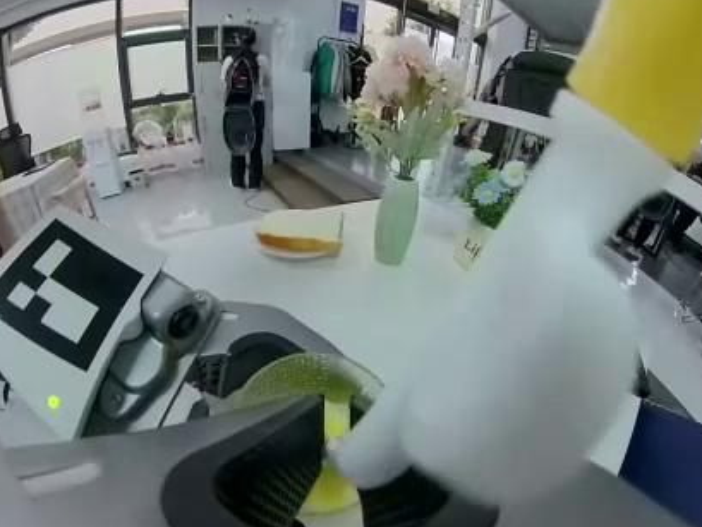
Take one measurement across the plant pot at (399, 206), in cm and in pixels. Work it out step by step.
Real size: about 12.0 cm
Edge pixels: (389, 265), (401, 181)
Size in the image = sqrt((401 - 389)^2 + (265 - 181)^2) = 85 px
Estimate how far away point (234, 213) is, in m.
2.305
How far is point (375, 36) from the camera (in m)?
3.126
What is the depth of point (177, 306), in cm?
10.6
